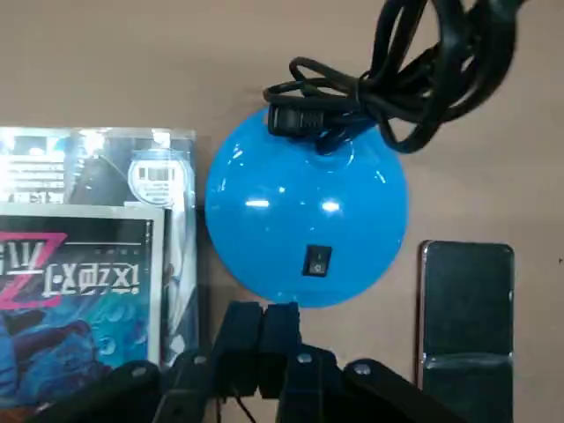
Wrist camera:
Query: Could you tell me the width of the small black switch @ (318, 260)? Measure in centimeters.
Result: 1.4 cm
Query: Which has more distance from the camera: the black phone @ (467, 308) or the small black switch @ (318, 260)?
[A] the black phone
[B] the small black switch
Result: A
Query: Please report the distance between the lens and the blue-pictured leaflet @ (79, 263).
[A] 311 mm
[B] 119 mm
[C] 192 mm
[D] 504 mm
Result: C
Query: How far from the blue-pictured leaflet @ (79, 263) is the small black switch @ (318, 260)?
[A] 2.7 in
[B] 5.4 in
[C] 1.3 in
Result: B
